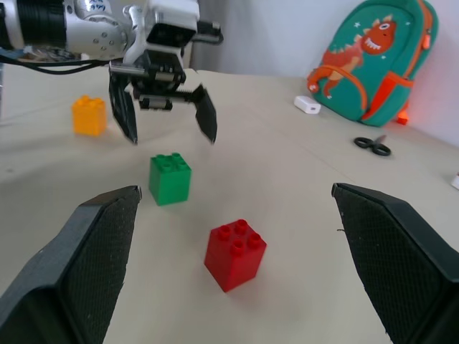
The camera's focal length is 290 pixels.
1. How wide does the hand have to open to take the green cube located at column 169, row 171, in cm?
4.1cm
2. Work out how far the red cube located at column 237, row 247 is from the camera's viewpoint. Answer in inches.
8.1in
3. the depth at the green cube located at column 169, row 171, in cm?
26.7cm
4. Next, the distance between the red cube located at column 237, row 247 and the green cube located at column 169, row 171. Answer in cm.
10.2cm
